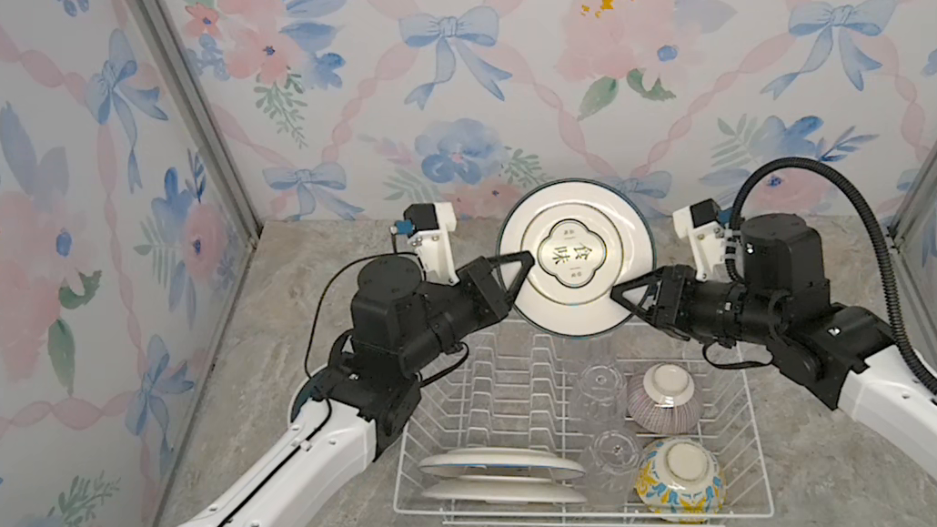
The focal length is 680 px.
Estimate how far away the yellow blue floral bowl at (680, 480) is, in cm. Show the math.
True span: about 10.6 cm
Opposite edges: (680, 437), (680, 522)
Span in the image = 522 - 437 = 85 px
Depth = focal length * true span / span in the image = 680 * 10.6 / 85 = 84.8 cm
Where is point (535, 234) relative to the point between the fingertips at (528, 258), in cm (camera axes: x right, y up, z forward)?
0.8, 2.6, -0.3
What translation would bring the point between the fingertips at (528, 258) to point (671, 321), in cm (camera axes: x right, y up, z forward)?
14.2, -6.9, -10.3
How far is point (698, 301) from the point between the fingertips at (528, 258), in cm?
20.0
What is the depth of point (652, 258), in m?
0.76
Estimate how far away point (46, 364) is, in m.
0.73
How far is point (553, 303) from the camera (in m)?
0.76
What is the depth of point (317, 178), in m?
1.19
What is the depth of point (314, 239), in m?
1.21
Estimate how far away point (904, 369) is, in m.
0.54
